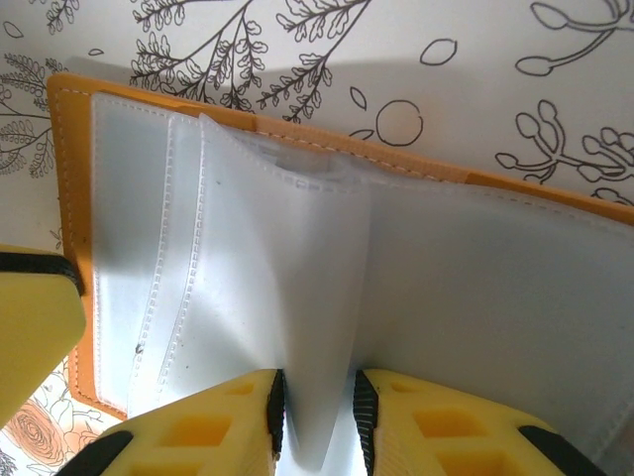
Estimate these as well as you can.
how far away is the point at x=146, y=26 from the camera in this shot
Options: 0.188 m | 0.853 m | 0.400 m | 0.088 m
0.088 m
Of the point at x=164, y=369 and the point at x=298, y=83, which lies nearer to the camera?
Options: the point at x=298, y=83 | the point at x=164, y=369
the point at x=298, y=83
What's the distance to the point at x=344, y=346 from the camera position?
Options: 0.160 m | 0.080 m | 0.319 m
0.080 m
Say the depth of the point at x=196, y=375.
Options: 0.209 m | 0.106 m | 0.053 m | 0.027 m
0.106 m
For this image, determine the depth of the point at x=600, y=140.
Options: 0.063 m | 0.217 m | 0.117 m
0.063 m
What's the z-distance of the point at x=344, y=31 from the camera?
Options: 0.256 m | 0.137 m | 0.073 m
0.073 m
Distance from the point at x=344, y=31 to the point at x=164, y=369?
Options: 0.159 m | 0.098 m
0.098 m
